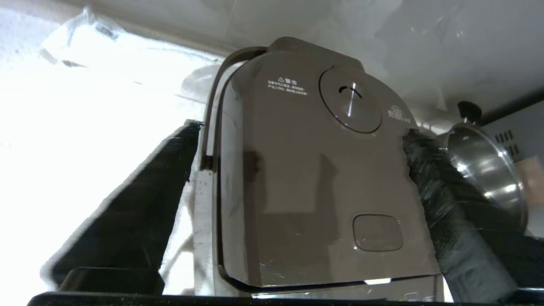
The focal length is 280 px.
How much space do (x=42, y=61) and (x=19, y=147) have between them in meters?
0.131

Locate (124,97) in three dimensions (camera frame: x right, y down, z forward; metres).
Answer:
(-0.228, -0.090, 0.421)

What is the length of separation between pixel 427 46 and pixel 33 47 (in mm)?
660

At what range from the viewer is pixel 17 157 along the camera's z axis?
13.58 inches

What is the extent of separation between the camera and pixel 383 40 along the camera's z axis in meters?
0.509

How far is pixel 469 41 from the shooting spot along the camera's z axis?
1.745 ft

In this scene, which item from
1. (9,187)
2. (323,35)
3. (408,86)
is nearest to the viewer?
(9,187)

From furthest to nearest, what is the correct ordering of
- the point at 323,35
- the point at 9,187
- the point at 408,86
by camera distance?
1. the point at 408,86
2. the point at 323,35
3. the point at 9,187

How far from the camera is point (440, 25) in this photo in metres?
0.490

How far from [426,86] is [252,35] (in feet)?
1.471

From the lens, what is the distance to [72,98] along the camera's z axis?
0.392m

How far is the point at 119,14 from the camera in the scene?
40.5 cm

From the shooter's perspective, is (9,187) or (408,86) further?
(408,86)

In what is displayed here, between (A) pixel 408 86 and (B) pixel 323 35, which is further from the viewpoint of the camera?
(A) pixel 408 86

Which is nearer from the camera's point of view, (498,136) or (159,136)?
(159,136)

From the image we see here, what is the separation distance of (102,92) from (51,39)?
102 millimetres

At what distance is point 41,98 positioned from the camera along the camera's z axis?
378 mm

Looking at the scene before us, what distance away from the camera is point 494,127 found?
68.2 cm

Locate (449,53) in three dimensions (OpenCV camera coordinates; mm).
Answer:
(357, -209, 558)

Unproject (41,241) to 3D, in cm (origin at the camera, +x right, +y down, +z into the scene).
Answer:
(-27.5, 10.1, 32.5)

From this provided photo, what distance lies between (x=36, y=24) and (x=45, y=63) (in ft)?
0.208

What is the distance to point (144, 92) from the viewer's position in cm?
43.4

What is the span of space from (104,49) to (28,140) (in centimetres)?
16.8
